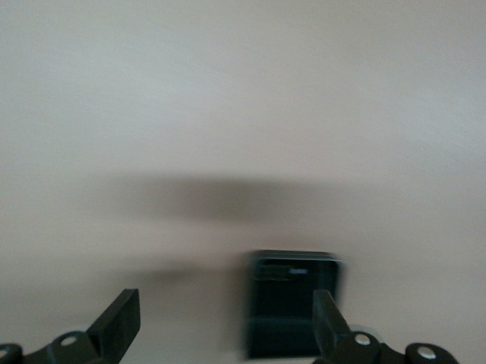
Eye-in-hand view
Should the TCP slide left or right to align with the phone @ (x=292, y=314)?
right
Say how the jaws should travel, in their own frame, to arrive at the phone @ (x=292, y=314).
right 4.7 centimeters, down 4.3 centimeters, forward 5.9 centimeters
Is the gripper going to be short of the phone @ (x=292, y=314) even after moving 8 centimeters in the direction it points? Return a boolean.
false
